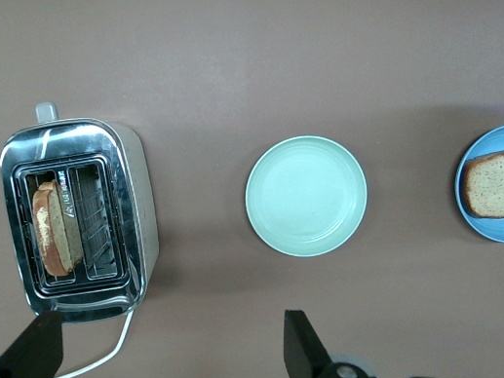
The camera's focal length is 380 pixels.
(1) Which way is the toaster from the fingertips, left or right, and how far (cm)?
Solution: From here, 13.6cm to the left.
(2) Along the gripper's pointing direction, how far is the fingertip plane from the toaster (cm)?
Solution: It's 29.4cm.
